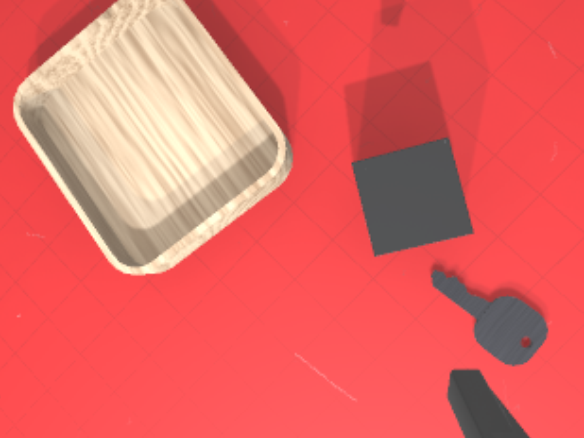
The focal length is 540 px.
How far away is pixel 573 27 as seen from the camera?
0.203 metres

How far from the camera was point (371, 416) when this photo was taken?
0.203 meters

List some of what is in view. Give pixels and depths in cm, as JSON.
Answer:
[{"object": "key", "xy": [498, 321], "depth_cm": 19.6}, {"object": "cube", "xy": [412, 197], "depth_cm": 17.5}, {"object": "tray", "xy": [150, 131], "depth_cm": 22.1}]

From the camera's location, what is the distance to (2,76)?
23.7 cm

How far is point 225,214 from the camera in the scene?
0.199 metres

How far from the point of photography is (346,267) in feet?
0.684

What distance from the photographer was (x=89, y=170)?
0.735 ft

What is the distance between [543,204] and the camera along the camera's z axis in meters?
0.200

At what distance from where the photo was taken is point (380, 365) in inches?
8.03
